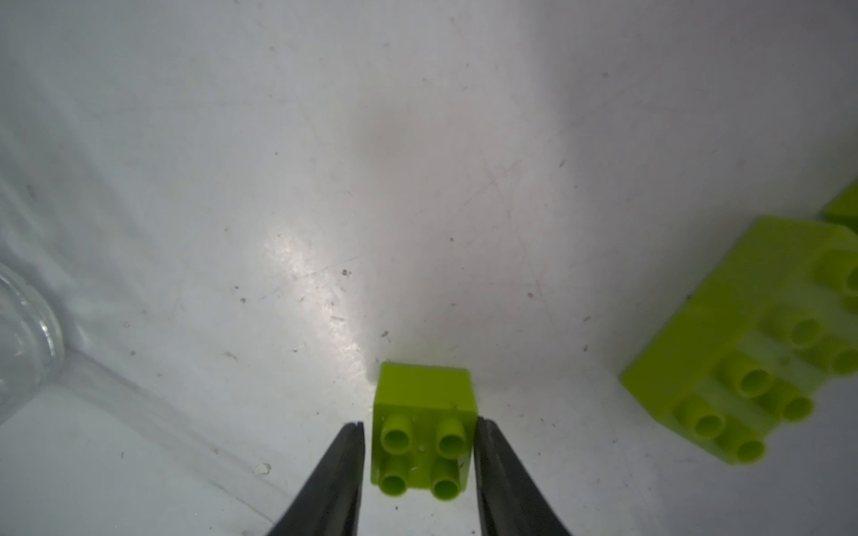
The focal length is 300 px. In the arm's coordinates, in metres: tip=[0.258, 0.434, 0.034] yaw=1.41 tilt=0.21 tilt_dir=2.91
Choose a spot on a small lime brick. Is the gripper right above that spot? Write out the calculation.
Small lime brick: at (424, 410)
Going straight down, the gripper lands at: (419, 439)
Offset right in the picture ≈ 0.002 m
Offset up in the picture ≈ 0.012 m
Picture right, in the arm's axes = (cos(yaw), sin(yaw)) = (cos(1.41), sin(1.41)) = (0.160, 0.987)
Picture up, in the arm's axes = (-sin(yaw), cos(yaw)) = (-0.987, 0.160)
Move = offset right × picture right + offset up × picture up = 0.002 × (0.160, 0.987) + 0.012 × (-0.987, 0.160) = (-0.012, 0.004) m
New position = tip + move = (0.258, 0.434) + (-0.012, 0.004) = (0.246, 0.438) m
Length of the move = √((-0.012)² + 0.004²) = 0.013 m
Lined up (within 0.02 m)? 0.013 < 0.02, so yes
